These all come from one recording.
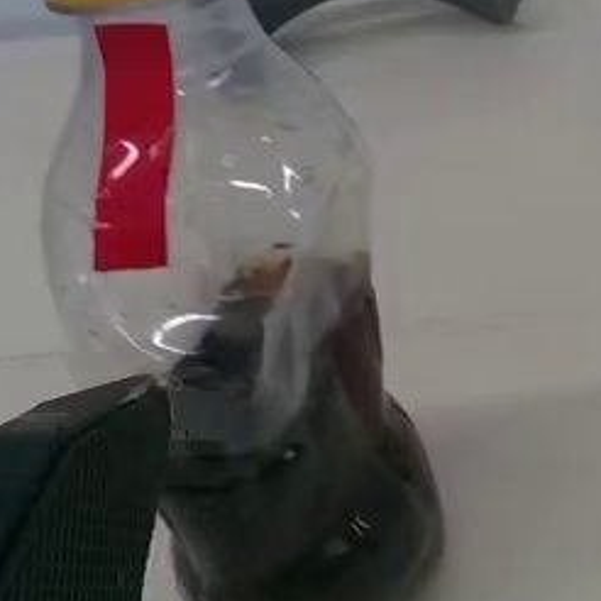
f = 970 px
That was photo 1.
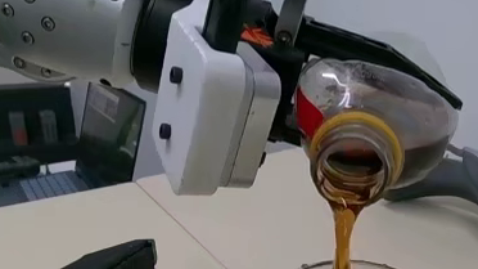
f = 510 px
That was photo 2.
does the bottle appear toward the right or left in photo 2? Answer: right
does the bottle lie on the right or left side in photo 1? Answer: left
